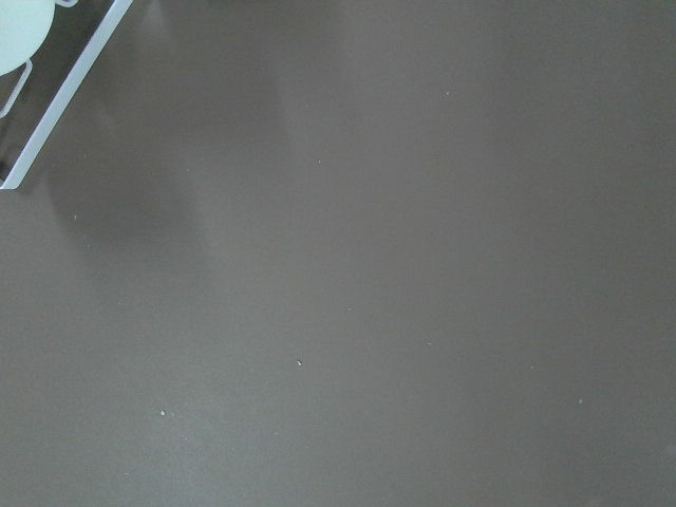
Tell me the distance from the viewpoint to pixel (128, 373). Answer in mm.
About 365 mm.
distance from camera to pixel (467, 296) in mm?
Pixel (467, 296) sits about 336 mm away.
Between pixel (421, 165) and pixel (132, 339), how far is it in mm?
I'd say 242 mm.
